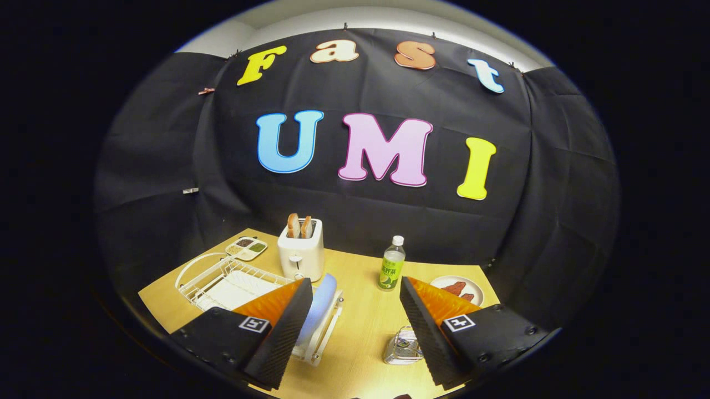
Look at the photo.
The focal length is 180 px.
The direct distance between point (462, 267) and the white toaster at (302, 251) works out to 24.3 inches.
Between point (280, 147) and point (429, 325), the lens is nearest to point (429, 325).
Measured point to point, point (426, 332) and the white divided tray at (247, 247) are 29.6 inches apart.
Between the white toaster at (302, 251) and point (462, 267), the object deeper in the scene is point (462, 267).
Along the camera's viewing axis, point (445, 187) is 26.5 inches out.
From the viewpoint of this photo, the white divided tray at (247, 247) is 24.5 inches away.
